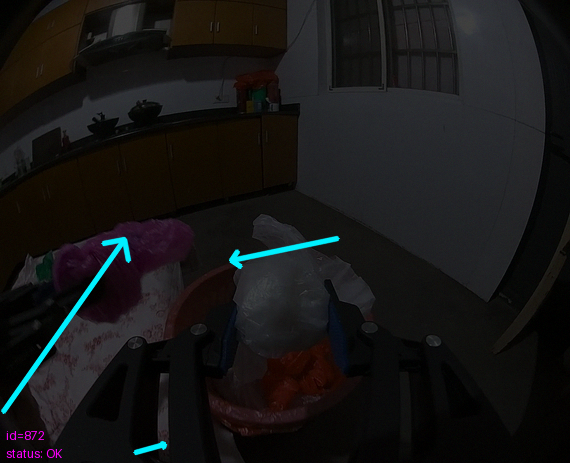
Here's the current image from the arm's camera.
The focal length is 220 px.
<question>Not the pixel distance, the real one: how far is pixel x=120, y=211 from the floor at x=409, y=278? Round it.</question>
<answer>2.0 meters</answer>
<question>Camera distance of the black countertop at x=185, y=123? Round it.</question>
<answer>1.4 meters</answer>
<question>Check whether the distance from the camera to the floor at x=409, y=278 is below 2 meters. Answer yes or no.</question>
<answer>yes</answer>
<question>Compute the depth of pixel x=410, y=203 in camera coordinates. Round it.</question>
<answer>1.1 meters</answer>
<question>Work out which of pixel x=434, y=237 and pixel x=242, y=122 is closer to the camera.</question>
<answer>pixel x=434, y=237</answer>
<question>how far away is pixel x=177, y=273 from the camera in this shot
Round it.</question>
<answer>0.4 meters</answer>
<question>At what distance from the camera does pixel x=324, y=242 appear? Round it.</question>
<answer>1.3 meters</answer>
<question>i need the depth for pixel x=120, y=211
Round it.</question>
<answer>1.3 meters</answer>
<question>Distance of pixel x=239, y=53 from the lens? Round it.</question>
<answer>1.6 meters</answer>
